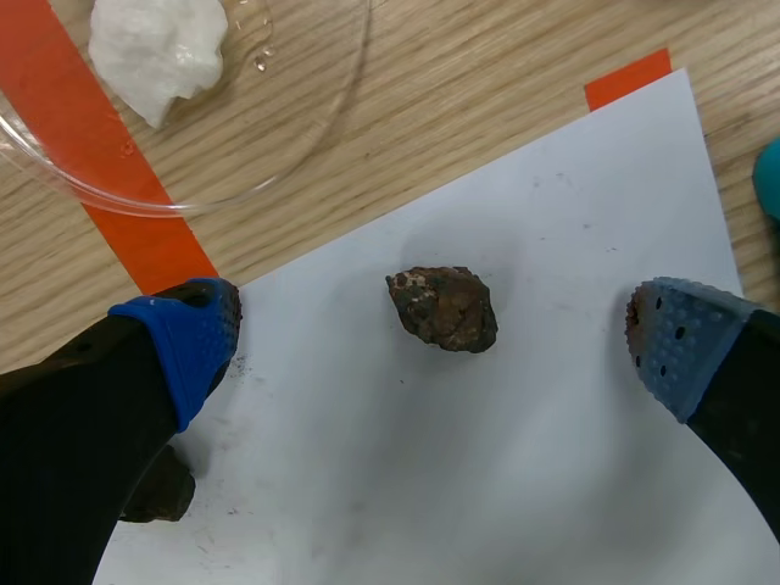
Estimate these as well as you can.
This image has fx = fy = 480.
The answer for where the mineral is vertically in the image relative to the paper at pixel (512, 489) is up.
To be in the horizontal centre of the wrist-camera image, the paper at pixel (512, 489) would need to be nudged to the left.
